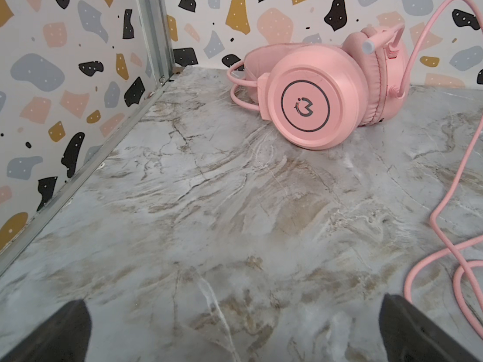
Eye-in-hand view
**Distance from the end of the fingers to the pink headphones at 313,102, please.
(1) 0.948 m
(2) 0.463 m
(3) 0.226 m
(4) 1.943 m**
(3) 0.226 m

